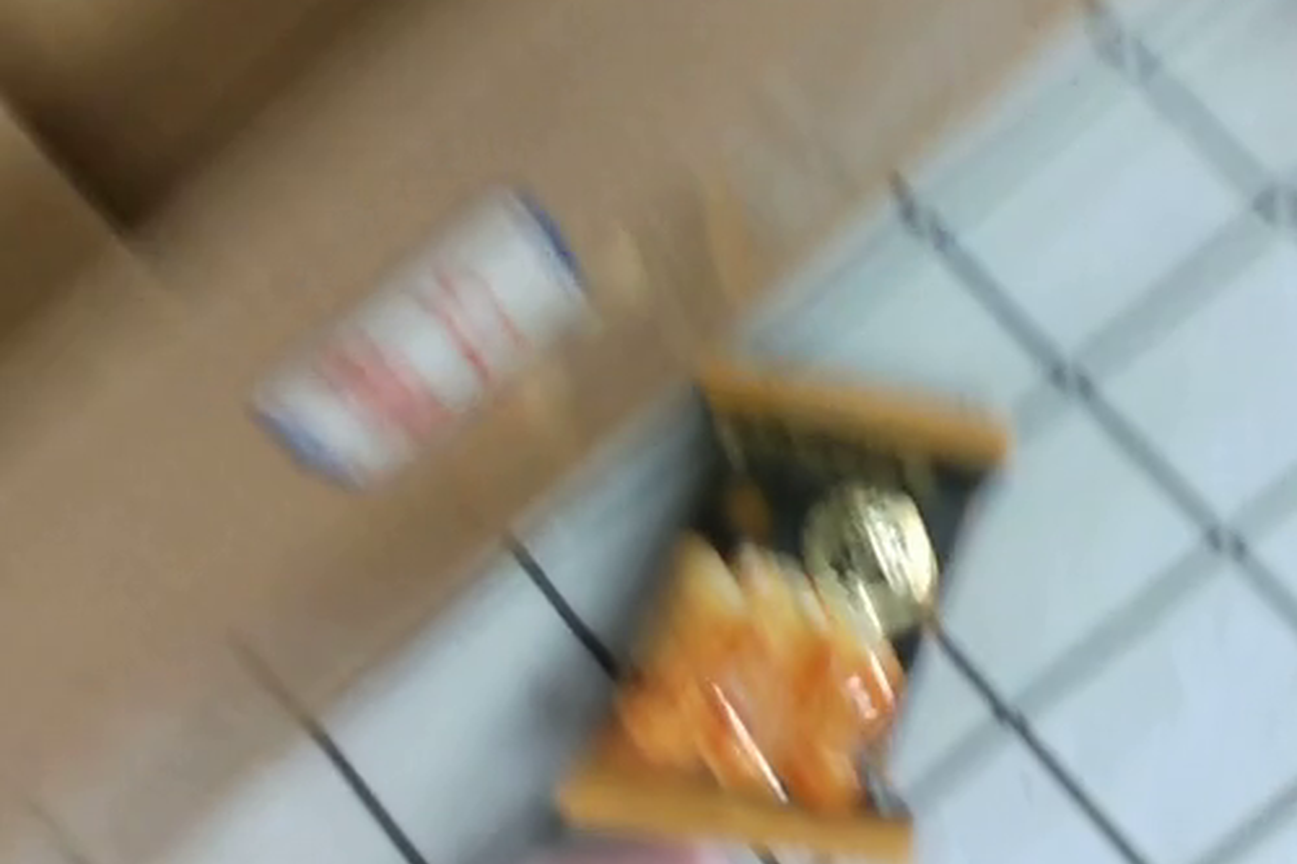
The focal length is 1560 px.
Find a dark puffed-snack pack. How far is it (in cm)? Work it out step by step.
Pixel: (763, 691)
Edge pixels: (731, 839), (838, 384)
Size in pixels = √((838 - 731)² + (839 - 384)²) = 467 px
Real size ≈ 8.3 cm
Distance from the camera = focal length × real size / size in pixels = 1560 × 8.3 / 467 = 27.7 cm
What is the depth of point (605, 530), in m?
0.294
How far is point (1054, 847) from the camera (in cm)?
27.1
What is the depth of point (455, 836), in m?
0.290
